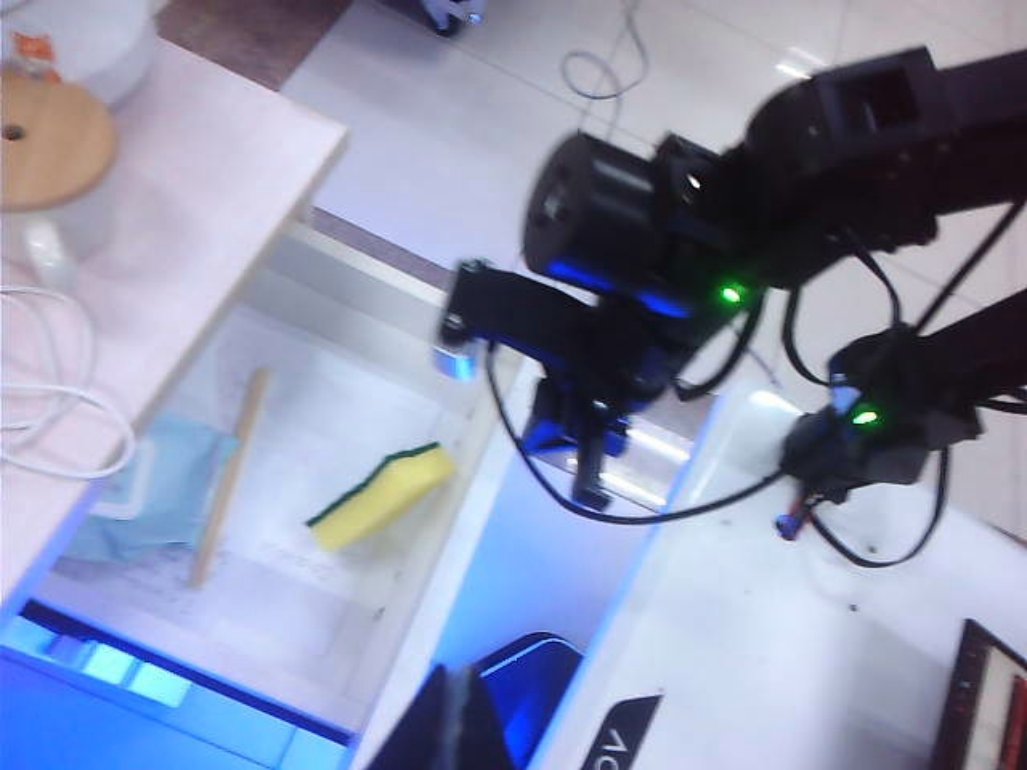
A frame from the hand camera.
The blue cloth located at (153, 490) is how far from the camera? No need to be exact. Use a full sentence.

Measured from the camera, the blue cloth located at (153, 490) is 569 mm away.

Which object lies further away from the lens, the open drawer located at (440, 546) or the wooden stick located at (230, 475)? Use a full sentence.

Comparing the open drawer located at (440, 546) with the wooden stick located at (230, 475), the object at greater depth is the wooden stick.

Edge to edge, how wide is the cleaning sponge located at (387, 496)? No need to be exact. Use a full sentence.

To grasp the cleaning sponge located at (387, 496), the gripper must open about 40 mm.

